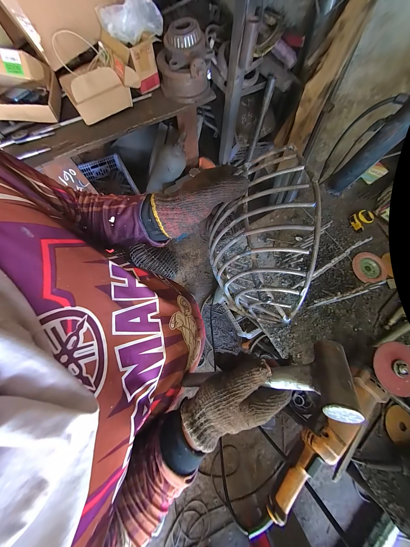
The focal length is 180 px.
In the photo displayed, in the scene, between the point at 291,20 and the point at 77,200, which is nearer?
the point at 77,200

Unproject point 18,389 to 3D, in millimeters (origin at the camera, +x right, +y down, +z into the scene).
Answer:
(-110, 68, 107)

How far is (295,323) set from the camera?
439 mm

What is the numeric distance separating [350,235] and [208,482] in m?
1.420

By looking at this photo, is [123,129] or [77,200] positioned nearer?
[77,200]

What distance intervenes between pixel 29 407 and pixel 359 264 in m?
0.647

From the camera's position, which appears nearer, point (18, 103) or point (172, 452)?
point (172, 452)

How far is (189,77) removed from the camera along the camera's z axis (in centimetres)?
74.1

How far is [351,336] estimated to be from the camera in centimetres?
43.9

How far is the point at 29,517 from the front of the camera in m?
0.099

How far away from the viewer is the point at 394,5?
1.944ft

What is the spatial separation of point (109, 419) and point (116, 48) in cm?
124.0

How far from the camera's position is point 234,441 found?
3.633ft

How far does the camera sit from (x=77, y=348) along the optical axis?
17.2 cm

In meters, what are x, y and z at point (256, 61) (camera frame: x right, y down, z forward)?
(0.220, -0.905, 0.777)

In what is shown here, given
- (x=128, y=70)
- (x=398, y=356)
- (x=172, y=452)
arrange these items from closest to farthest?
(x=172, y=452) < (x=398, y=356) < (x=128, y=70)

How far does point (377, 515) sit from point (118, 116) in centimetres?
233.7

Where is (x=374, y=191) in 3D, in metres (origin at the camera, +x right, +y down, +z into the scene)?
(0.510, -0.247, 0.549)

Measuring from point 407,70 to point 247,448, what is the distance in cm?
185.1

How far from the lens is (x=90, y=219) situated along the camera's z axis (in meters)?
0.298

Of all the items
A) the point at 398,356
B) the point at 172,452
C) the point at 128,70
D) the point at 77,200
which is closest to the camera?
the point at 172,452

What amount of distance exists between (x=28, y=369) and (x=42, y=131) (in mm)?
1054

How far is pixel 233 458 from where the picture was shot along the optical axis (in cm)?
106.6
